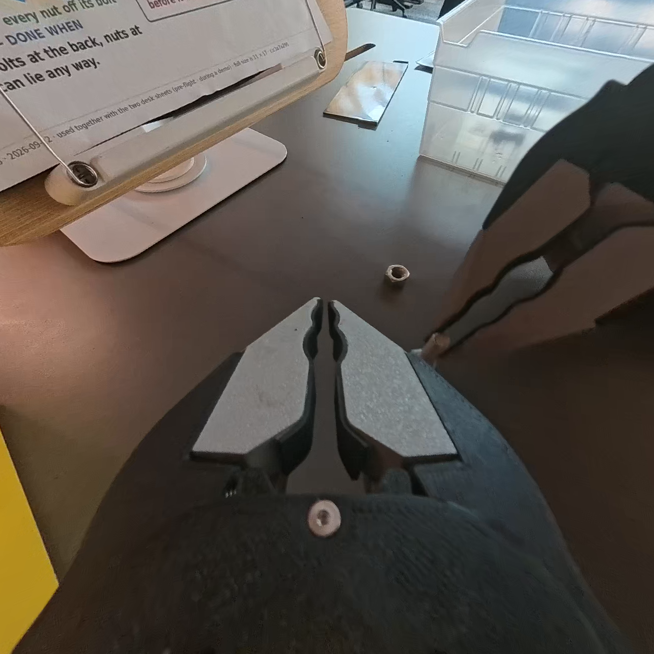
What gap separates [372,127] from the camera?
33.8 centimetres

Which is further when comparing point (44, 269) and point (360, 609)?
point (44, 269)

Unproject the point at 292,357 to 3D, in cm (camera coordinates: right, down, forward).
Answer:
(-1.2, 1.0, 9.4)

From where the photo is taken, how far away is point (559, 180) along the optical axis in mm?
122

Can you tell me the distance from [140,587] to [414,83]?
55.2 centimetres

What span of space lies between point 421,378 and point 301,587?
0.060 m

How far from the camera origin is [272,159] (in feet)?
0.981

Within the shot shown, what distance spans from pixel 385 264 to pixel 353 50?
0.475m

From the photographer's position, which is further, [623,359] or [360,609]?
[623,359]

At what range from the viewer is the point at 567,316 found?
11.8 centimetres

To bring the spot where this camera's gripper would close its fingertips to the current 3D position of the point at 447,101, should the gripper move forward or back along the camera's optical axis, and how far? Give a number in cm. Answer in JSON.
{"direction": "forward", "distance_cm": 10.0}

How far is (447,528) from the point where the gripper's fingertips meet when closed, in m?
0.117

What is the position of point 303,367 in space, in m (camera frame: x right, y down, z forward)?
(-0.008, 0.013, 0.089)

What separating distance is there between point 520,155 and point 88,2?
1.053 ft

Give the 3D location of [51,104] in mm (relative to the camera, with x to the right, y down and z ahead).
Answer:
(-134, -108, 133)

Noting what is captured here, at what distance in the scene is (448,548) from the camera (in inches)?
1.82

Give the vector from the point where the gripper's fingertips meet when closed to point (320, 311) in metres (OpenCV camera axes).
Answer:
(-0.003, 0.008, -0.027)

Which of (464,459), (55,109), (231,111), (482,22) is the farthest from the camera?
(482,22)

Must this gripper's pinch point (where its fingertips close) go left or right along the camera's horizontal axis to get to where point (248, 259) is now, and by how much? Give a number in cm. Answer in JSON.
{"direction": "left", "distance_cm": 6.6}

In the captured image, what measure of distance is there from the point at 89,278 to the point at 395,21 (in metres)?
0.717

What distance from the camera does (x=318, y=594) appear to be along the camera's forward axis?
0.041 meters

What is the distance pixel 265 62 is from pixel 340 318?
207mm

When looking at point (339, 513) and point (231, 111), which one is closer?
point (339, 513)

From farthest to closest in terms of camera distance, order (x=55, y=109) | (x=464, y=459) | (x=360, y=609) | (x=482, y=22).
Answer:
1. (x=482, y=22)
2. (x=55, y=109)
3. (x=464, y=459)
4. (x=360, y=609)

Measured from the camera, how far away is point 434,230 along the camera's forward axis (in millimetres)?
247

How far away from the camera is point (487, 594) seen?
0.136ft

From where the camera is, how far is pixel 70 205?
0.486 ft
